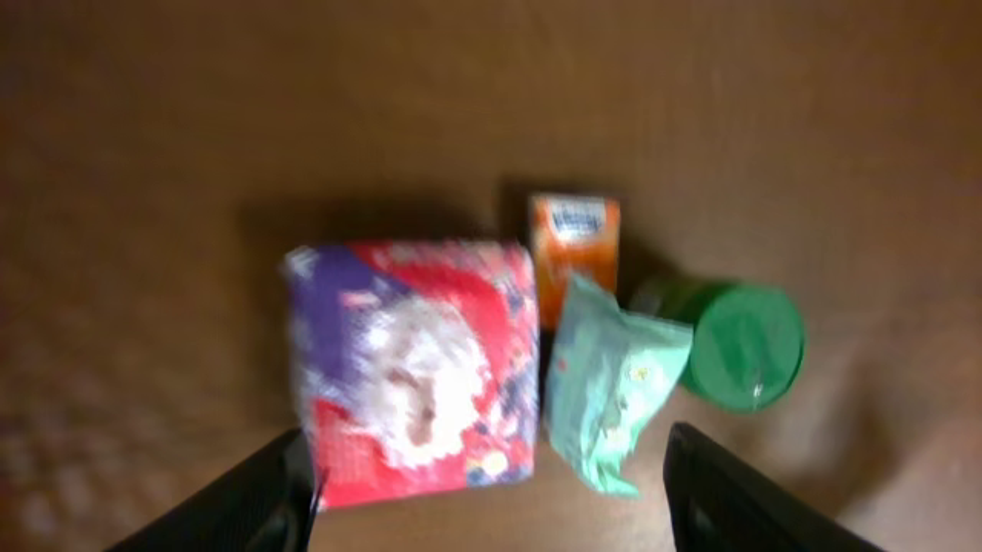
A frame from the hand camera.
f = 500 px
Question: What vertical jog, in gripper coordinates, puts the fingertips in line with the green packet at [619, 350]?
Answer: down 2.8 inches

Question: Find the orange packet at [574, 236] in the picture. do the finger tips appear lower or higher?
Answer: lower

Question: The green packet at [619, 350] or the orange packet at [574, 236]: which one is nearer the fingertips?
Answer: green packet

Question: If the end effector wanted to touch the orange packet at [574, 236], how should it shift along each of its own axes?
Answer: right 1.8 inches, down 1.3 inches and forward 7.8 inches

